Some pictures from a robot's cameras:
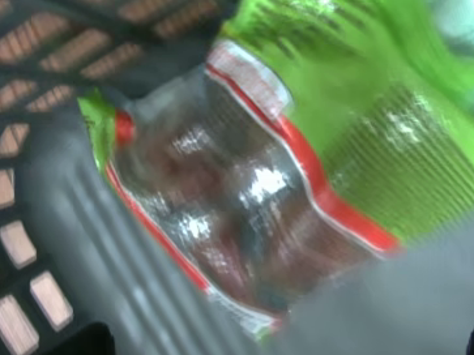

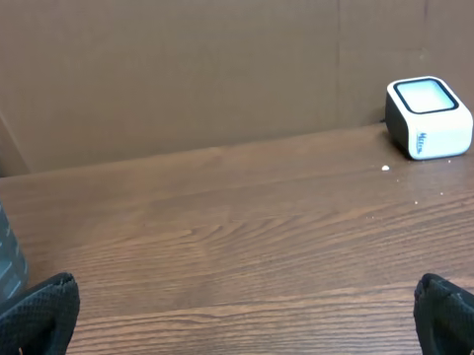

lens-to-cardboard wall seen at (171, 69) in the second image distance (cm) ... 58.6
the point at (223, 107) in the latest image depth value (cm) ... 61.6
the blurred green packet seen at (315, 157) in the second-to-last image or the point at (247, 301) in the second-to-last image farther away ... point at (247, 301) in the second-to-last image
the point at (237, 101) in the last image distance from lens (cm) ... 61.0
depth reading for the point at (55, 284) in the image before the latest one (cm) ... 21.8
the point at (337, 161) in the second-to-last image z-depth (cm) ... 13.7
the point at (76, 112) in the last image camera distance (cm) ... 63.7
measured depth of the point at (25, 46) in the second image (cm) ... 57.8
